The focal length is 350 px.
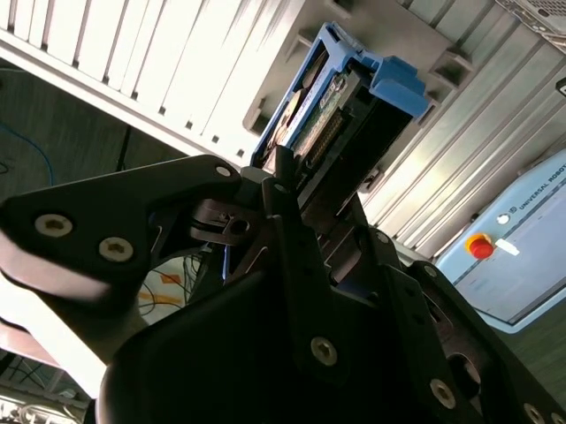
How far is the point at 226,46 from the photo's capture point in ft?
1.388

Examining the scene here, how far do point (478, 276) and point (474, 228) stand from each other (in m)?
0.098

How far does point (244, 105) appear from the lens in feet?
1.513

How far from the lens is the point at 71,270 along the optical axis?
64 mm

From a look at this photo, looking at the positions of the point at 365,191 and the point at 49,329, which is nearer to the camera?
the point at 49,329

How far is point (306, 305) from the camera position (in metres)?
0.076

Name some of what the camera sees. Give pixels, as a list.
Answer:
- disk (320, 113)

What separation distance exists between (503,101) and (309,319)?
0.483 metres

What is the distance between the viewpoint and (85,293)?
0.066m

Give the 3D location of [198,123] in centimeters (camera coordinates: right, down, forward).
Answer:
(-11.4, -11.9, 47.9)

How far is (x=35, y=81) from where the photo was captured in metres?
1.287

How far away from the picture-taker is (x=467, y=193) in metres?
0.509

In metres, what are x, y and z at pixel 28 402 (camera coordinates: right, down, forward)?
(-0.657, 0.500, 0.900)

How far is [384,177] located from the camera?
50.3cm

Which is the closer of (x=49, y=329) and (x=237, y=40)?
(x=49, y=329)

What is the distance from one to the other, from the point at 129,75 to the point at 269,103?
0.604ft

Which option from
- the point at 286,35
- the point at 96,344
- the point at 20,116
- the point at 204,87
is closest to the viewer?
the point at 96,344

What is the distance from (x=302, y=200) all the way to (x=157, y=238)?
62 millimetres
